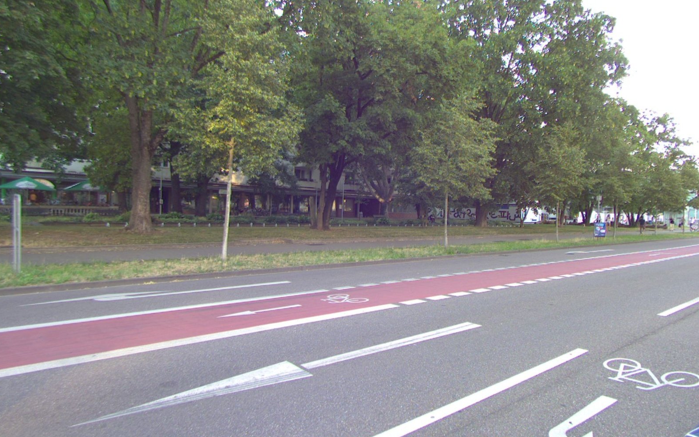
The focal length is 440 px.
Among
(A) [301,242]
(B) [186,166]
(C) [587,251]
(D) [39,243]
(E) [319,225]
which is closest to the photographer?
(B) [186,166]

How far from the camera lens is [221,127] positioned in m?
12.0

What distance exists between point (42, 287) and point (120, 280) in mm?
1361

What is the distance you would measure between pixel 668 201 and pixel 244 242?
3816cm

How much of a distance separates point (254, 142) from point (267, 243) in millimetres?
6996

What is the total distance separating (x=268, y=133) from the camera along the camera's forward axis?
1144cm

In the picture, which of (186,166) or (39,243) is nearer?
(186,166)

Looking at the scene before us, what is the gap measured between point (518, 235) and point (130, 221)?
2356cm

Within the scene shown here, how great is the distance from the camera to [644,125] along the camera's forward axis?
1871 inches

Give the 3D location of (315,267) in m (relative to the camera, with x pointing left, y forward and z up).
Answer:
(0.96, 12.58, -1.36)

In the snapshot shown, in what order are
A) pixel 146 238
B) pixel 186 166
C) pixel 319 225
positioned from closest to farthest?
pixel 186 166 < pixel 146 238 < pixel 319 225

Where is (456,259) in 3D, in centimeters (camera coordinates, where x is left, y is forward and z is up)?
(-375, 1541, -141)

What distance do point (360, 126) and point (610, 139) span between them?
30739 mm

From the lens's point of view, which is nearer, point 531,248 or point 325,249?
point 325,249

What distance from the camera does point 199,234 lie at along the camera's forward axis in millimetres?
18273

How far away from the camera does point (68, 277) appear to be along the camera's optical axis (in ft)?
29.6

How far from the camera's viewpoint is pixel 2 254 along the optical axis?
12407 mm

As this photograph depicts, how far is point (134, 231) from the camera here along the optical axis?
17311mm

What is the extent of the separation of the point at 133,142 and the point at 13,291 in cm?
1101

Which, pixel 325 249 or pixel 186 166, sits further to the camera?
pixel 325 249

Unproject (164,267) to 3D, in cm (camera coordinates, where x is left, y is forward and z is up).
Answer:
(461, 1093, -118)

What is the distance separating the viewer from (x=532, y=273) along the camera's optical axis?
1182 cm

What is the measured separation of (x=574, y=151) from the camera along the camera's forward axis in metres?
25.5
